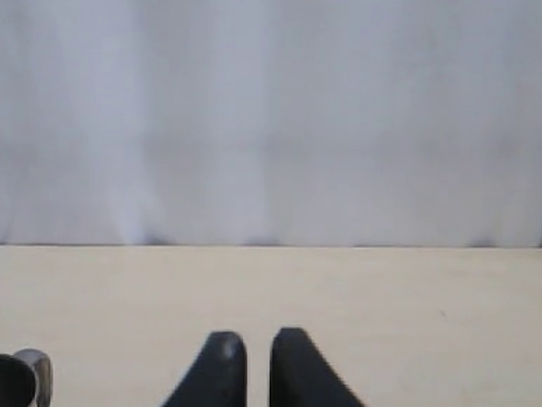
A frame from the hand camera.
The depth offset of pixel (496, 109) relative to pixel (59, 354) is 6 inches.
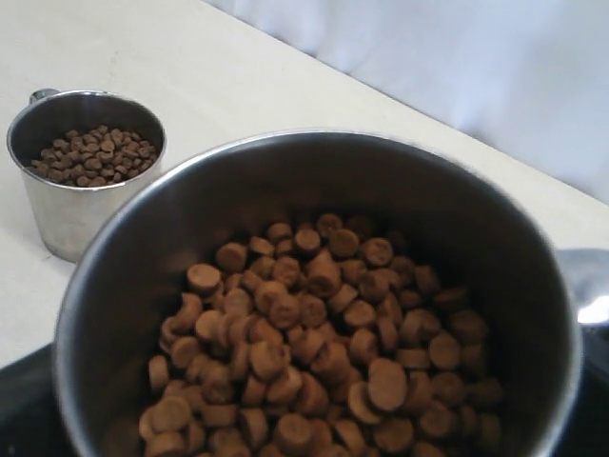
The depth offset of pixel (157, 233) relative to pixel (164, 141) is -7 inches.
